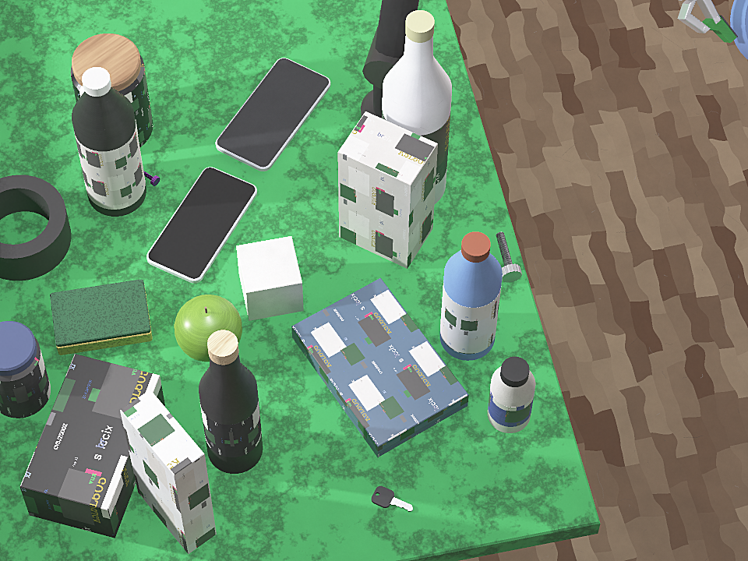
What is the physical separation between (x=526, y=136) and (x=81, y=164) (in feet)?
4.448

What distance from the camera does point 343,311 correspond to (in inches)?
86.68

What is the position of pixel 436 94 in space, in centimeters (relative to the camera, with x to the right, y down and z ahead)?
(6.8, -20.0, 213.8)

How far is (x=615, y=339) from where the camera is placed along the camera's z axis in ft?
10.642

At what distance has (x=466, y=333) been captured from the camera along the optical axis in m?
2.149

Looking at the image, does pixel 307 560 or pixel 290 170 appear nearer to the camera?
pixel 307 560

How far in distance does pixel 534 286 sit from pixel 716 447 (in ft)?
1.329

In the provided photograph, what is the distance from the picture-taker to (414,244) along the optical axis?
2241 millimetres

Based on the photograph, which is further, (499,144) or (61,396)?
(499,144)

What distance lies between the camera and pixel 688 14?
1.993 m

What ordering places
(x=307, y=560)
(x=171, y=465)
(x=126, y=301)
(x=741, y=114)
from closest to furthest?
(x=171, y=465)
(x=307, y=560)
(x=126, y=301)
(x=741, y=114)

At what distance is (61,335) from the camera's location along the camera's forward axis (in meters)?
2.185

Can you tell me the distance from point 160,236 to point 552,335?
1119 millimetres

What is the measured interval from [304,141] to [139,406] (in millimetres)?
516

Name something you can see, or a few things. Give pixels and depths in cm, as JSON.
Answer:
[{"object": "key", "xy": [389, 499], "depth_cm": 210.9}]

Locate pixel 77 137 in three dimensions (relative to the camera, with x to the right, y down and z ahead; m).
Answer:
(-0.327, -0.158, 2.188)

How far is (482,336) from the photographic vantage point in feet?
7.090

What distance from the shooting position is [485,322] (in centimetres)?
213.8
